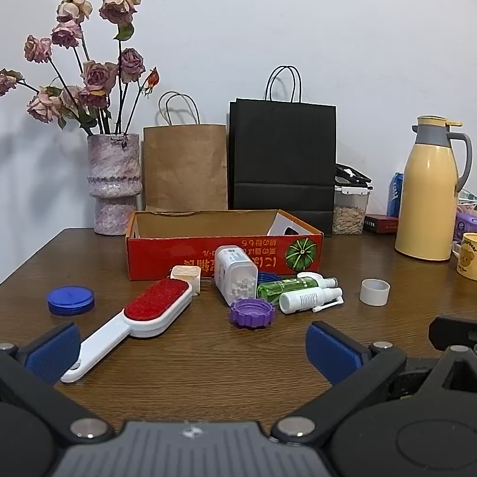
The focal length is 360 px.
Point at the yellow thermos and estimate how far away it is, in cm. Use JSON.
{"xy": [431, 195], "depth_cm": 61.9}
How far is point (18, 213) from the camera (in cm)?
92.2
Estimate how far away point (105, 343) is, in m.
0.34
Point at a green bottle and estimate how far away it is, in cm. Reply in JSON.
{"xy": [286, 288], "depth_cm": 46.6}
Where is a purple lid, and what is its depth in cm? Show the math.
Position in the image: (252, 312)
Edges: (230, 313), (274, 313)
Size in pixels = 274 − 230 = 44 px
Real size ≈ 5.3 cm
Distance = focal length × real size / size in pixels = 360 × 5.3 / 44 = 43.4 cm
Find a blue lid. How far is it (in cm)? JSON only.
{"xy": [70, 300], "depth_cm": 44.3}
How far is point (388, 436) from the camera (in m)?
0.05
